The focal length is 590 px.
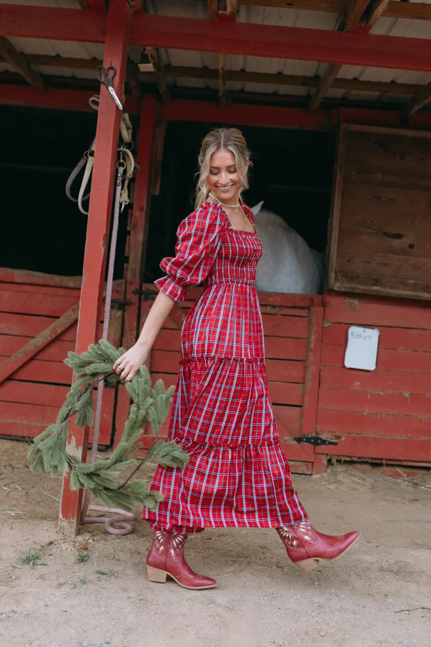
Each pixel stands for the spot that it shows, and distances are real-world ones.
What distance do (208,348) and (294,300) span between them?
78.4 inches

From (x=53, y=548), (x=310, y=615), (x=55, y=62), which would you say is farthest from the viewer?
(x=55, y=62)

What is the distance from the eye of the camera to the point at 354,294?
4.38m

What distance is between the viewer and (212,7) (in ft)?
9.67

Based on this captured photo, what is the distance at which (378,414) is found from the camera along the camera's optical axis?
4398mm

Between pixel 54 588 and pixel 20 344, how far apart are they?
2.40 m

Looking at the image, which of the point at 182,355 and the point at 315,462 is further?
the point at 315,462

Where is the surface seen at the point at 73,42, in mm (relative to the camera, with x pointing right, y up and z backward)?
(-884, 1755, -3703)

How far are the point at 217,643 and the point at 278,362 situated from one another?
2498 mm

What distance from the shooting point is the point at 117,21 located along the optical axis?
115 inches

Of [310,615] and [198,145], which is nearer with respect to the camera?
[310,615]

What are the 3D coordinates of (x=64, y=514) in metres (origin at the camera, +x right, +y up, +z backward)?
(-0.74, -0.93, -2.90)

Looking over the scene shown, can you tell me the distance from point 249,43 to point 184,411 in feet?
6.21

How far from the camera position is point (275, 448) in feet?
8.51

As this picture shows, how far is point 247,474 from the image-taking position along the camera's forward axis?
2.55 metres

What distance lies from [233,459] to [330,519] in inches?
57.1

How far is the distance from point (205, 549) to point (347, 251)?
2306mm

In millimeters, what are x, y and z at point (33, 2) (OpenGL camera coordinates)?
(-1013, 1790, -3303)

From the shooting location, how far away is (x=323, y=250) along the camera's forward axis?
566 centimetres

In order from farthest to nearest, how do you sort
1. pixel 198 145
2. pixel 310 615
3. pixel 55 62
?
pixel 198 145 → pixel 55 62 → pixel 310 615

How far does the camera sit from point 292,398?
4.41 m

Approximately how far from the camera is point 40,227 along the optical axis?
6477mm
